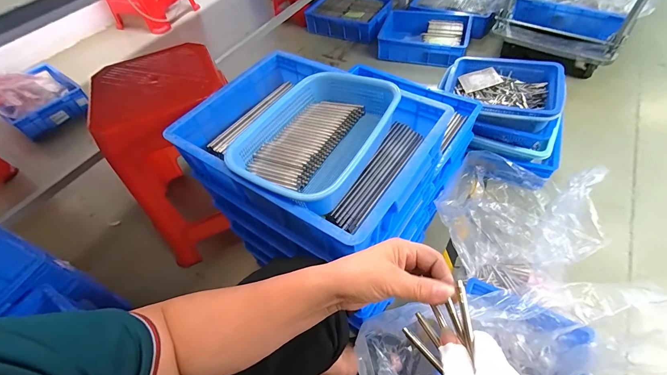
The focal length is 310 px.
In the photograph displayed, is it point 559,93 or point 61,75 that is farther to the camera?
point 61,75

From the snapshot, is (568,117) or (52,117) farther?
(52,117)

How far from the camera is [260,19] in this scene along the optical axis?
77.93 inches

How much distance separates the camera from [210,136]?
23.70 inches

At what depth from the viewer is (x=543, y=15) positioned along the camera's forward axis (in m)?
1.24

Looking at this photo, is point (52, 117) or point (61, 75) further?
point (61, 75)

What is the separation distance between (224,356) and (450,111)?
468 millimetres

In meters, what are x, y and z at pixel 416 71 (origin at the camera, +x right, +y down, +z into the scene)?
(0.395, -0.547, 1.487)

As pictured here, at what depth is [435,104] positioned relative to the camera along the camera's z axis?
0.54 metres

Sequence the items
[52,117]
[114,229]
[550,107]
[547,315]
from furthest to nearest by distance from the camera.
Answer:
[52,117], [114,229], [550,107], [547,315]

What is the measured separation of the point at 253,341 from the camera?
1.050ft

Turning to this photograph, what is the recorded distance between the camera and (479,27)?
1.50 meters

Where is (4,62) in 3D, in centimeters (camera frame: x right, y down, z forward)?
(-167.9, -63.6, 165.4)

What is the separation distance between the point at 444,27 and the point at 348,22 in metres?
0.48

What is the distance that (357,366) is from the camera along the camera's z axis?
2.120 feet

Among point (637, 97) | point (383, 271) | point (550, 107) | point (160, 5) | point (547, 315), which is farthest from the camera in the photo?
point (160, 5)

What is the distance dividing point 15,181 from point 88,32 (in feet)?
3.62

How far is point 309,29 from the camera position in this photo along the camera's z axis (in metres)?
1.70

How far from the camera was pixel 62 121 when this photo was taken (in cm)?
133.2

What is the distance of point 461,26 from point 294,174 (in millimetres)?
1393

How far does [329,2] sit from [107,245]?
5.227 feet

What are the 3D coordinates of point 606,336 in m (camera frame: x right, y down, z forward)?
(0.472, 0.259, 0.528)

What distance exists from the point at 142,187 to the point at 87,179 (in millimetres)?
562
